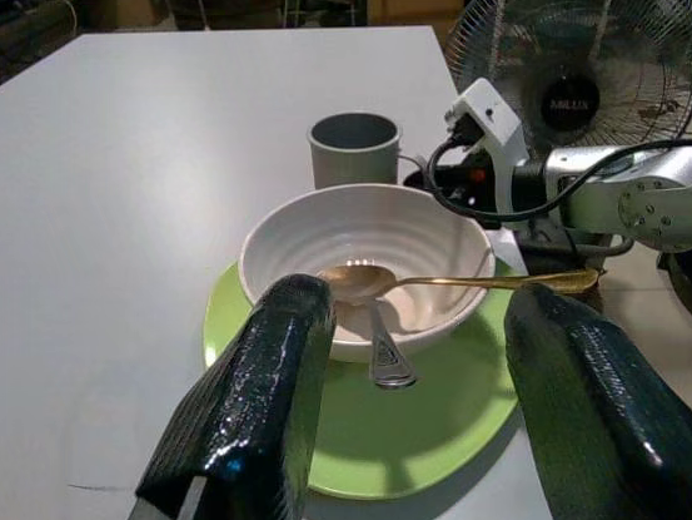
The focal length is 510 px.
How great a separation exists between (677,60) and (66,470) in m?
0.709

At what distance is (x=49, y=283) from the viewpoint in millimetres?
383

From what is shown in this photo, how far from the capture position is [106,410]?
29.1 centimetres

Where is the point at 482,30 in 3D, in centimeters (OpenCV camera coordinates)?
(17.5, -29.5, 64.5)

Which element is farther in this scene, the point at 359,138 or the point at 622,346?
the point at 359,138

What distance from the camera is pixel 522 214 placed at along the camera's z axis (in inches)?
12.87

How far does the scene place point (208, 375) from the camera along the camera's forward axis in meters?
0.068

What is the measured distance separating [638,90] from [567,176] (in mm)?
393

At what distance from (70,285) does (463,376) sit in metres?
0.285

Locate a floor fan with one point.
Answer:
(577,43)

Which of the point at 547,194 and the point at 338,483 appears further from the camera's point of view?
the point at 547,194

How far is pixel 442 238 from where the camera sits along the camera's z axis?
1.110 ft

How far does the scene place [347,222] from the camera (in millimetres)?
367

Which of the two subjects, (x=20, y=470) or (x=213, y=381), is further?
(x=20, y=470)

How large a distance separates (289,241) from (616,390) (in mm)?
293

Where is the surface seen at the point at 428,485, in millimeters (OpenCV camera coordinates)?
(40, 108, 244)

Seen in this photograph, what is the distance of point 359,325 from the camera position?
11.86 inches

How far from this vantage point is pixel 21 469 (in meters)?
0.267
